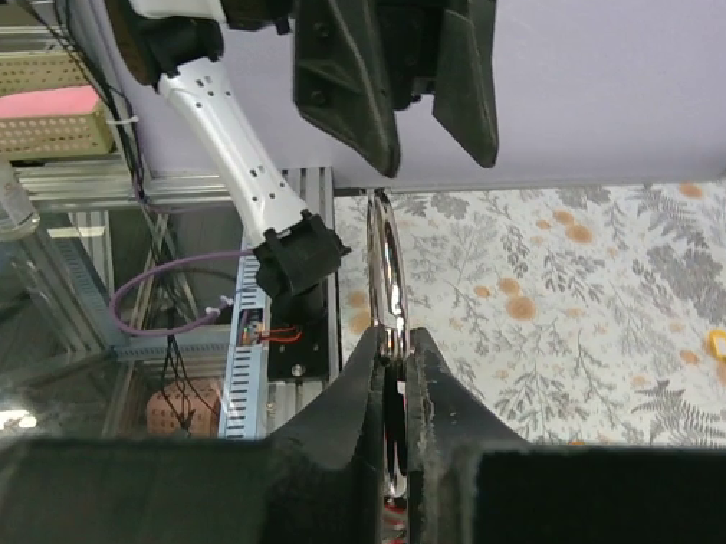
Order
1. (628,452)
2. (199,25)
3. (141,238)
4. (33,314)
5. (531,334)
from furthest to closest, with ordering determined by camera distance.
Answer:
(141,238) > (33,314) > (531,334) > (199,25) > (628,452)

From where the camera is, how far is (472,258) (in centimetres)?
78.2

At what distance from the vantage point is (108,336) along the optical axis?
0.828m

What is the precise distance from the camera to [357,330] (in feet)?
2.292

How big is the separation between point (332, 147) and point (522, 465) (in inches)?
35.40

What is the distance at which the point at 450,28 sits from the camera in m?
0.247

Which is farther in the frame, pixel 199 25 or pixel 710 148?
pixel 710 148

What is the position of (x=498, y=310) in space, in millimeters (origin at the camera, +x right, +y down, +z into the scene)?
(174, 49, 716)

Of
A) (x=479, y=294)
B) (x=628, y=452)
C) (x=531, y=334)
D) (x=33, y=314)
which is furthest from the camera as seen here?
(x=33, y=314)

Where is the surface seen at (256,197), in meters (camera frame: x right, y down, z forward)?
(-0.108, -0.076, 0.582)

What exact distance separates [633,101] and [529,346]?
465mm

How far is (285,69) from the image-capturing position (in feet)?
2.629

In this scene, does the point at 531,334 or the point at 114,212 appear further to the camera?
the point at 114,212

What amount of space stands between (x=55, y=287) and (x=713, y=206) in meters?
1.008

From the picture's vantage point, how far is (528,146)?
0.913m

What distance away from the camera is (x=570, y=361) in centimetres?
65.9

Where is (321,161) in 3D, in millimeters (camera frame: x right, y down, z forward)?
(-67, -179, 924)

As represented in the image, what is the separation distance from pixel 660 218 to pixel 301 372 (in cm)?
59.4

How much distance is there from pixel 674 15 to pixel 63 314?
3.180ft

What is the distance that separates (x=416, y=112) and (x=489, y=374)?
1.401ft

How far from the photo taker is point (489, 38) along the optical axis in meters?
0.237

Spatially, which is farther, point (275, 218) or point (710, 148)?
point (710, 148)

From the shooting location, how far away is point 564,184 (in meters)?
0.892
